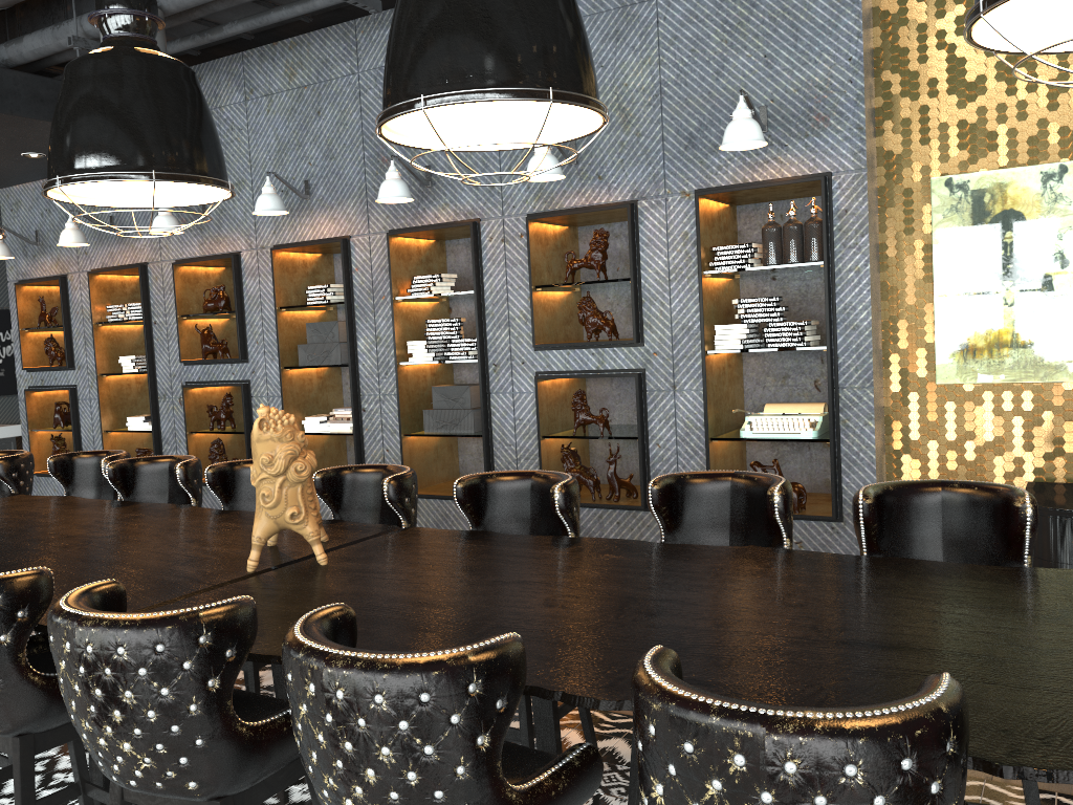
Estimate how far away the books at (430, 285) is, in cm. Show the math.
Edge pixels: (411, 287), (454, 285)
Real size ≈ 29.9 cm
Size in the image = √((454 - 411)² + (287 - 285)²) = 43 px
Focal length ≈ 930 px
Depth = focal length × real size / size in the image = 930 × 29.9 / 43 = 646.7 cm
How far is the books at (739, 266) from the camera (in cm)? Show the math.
Edge pixels: (710, 268), (761, 264)
Real size ≈ 29.4 cm
Size in the image = √((761 - 710)² + (268 - 264)²) = 51 px
Depth = focal length × real size / size in the image = 930 × 29.4 / 51 = 536.1 cm
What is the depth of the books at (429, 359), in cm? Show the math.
Edge pixels: (408, 360), (445, 358)
Real size ≈ 25.7 cm
Size in the image = √((445 - 408)² + (360 - 358)²) = 37 px
Depth = focal length × real size / size in the image = 930 × 25.7 / 37 = 646.0 cm
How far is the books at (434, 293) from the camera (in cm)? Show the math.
Edge pixels: (411, 294), (453, 290)
Real size ≈ 29.4 cm
Size in the image = √((453 - 411)² + (294 - 290)²) = 42 px
Depth = focal length × real size / size in the image = 930 × 29.4 / 42 = 651.0 cm
